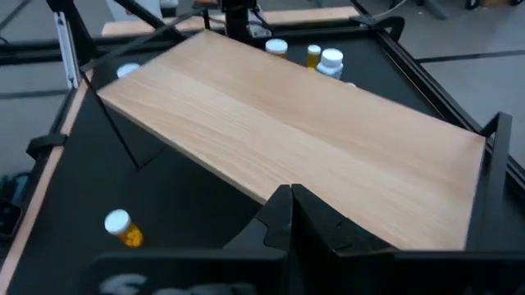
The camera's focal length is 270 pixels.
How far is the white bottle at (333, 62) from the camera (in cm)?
51.7
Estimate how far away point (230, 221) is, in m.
0.37
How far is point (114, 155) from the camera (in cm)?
44.1
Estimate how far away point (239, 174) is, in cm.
24.6
